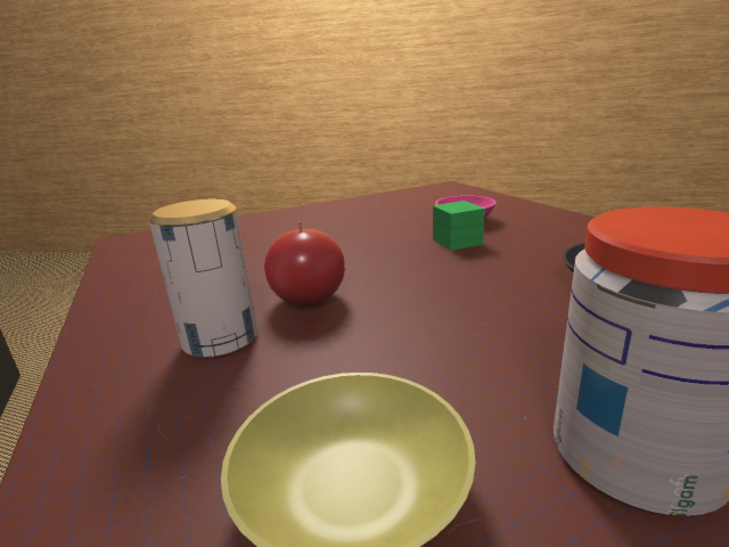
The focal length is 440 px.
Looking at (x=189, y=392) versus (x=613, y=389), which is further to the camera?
(x=189, y=392)

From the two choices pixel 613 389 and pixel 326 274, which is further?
pixel 326 274

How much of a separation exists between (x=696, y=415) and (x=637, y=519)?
6.6 centimetres

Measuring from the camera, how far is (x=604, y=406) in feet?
0.68

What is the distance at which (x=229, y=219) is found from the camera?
0.34 metres

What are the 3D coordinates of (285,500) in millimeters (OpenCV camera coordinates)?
(-41, 118, 229)

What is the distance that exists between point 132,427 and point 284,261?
7.16 inches

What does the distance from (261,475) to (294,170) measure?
105.07 inches

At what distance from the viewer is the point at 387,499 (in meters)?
0.23

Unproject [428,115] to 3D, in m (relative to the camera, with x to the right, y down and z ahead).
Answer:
(0.365, -0.894, 2.493)

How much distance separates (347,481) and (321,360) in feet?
0.42

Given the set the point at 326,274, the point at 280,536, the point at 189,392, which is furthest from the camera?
the point at 326,274

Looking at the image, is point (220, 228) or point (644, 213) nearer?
point (644, 213)

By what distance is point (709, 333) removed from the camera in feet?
0.56

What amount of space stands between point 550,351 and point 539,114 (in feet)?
7.80

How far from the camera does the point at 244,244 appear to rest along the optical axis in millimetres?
652

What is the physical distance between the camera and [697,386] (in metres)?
0.18

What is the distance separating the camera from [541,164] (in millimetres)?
2481

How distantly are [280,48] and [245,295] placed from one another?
8.285 feet

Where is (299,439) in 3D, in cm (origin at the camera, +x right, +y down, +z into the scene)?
(-3.9, 10.0, 26.5)

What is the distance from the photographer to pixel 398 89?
8.104 feet

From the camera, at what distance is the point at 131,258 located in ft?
2.05

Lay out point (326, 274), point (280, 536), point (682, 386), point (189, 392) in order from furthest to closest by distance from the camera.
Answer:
1. point (326, 274)
2. point (189, 392)
3. point (280, 536)
4. point (682, 386)
